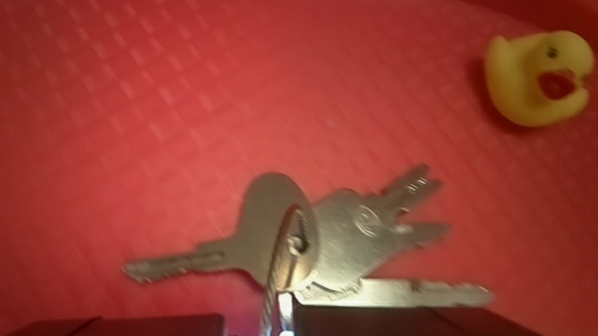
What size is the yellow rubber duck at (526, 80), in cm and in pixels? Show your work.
Physical size ≈ 2.8 cm
Endpoints: (487, 84), (587, 75)
Size in pixels = sqrt((587 - 487)^2 + (84 - 75)^2) = 100 px
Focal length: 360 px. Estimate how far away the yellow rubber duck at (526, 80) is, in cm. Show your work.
Depth = focal length * physical size / size in pixels = 360 * 2.8 / 100 = 10.1 cm
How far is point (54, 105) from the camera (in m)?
0.101
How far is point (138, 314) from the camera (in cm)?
9.0
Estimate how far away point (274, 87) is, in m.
0.107
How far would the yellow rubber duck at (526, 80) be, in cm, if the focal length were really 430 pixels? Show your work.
Depth = focal length * physical size / size in pixels = 430 * 2.8 / 100 = 12.0 cm
